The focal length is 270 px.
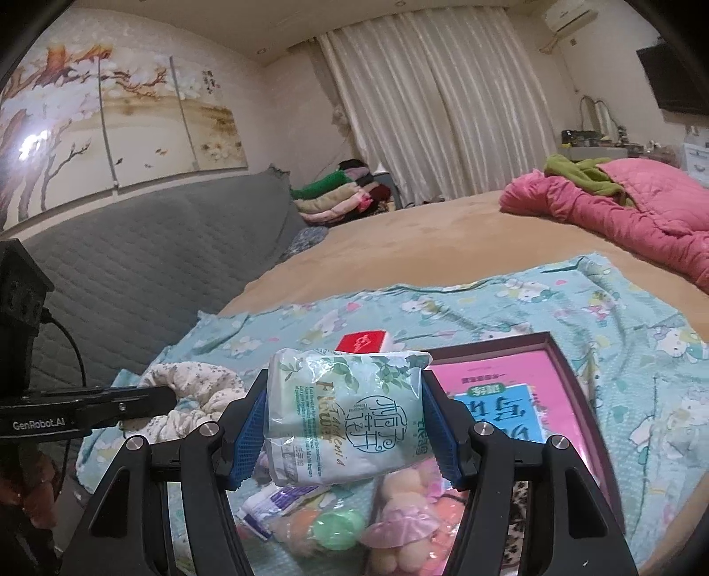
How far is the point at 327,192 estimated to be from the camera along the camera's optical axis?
75.14 inches

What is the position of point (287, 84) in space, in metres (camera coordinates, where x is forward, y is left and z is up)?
(2.281, 0.690, 2.443)

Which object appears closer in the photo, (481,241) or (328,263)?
(481,241)

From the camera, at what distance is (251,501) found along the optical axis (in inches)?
8.89

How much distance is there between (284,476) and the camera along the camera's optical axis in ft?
0.29

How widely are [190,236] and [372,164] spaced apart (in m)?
2.14

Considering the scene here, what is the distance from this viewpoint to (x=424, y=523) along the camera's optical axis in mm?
150

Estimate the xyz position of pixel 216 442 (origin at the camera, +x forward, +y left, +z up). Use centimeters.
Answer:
(6.8, 4.0, -4.2)

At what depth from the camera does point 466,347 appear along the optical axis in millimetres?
357

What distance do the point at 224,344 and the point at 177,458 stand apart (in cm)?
69.2

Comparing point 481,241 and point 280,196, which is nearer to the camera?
point 481,241

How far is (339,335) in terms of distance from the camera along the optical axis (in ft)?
1.88

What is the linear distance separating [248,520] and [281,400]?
0.795 ft

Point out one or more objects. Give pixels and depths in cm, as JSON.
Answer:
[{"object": "pink-skirted doll", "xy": [399, 523], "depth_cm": 15.6}, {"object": "pale green tissue pack", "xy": [346, 412], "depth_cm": 9.7}, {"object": "green lid", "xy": [337, 527], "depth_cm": 16.9}, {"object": "grey headboard", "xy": [133, 266], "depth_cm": 69.1}]

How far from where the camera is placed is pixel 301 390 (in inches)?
3.84

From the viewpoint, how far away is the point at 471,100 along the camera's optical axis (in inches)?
79.47

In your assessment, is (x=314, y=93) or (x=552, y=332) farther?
(x=314, y=93)

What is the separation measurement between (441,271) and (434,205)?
1064mm
